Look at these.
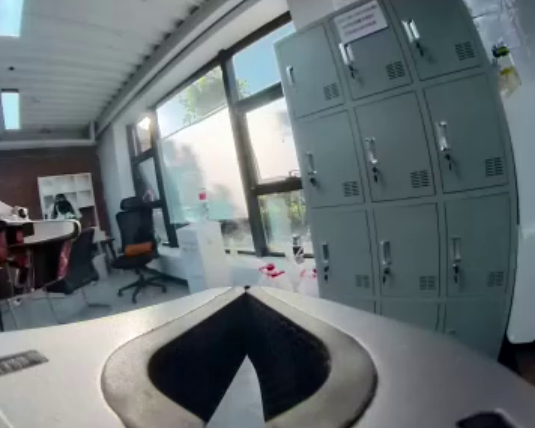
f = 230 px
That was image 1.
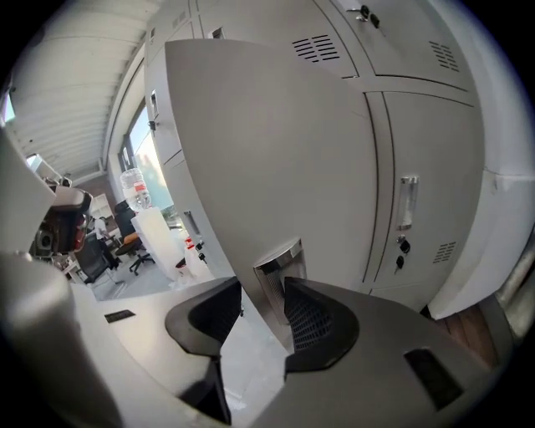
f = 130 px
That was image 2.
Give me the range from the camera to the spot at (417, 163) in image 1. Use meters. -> 0.82 meters
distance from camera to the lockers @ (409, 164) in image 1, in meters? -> 0.84 meters
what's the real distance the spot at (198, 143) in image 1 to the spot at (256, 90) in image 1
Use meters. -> 0.99 meters
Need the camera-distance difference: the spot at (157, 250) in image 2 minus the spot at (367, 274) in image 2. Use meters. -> 0.82 meters
